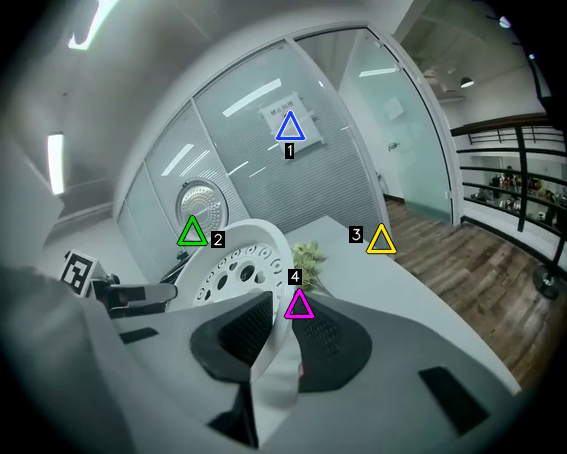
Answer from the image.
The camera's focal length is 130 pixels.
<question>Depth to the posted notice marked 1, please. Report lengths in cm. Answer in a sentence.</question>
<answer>The estimated depth of the posted notice marked 1 from the camera is 88.8 centimeters.</answer>
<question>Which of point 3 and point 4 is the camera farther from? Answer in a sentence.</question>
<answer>When point 3 and point 4 are compared by camera distance, the farther is point 3.</answer>
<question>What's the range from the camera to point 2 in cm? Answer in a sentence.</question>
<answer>As far as I can tell, point 2 is 50.3 centimeters from the camera.</answer>
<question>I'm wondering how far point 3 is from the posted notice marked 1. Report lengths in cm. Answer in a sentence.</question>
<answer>The real-world distance between the posted notice marked 1 and point 3 is approximately 125.0 centimeters.</answer>
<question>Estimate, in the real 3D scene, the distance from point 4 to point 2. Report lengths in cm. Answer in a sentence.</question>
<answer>A string stretched from point 4 to point 2 would measure 56.6 centimeters.</answer>
